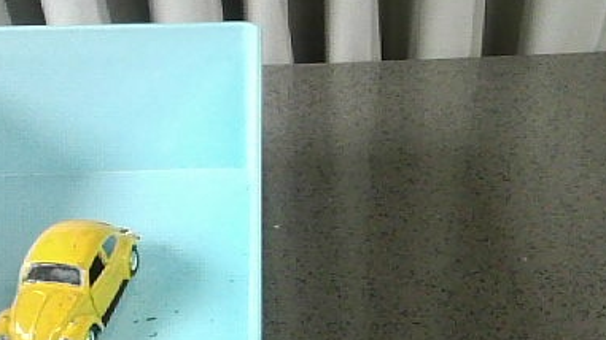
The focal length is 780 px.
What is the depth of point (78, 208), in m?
0.502
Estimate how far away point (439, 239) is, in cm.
48.9
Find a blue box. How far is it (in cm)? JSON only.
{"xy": [3, 131], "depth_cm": 51.6}
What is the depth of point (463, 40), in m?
0.714
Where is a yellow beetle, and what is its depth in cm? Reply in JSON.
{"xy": [78, 266], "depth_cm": 39.1}
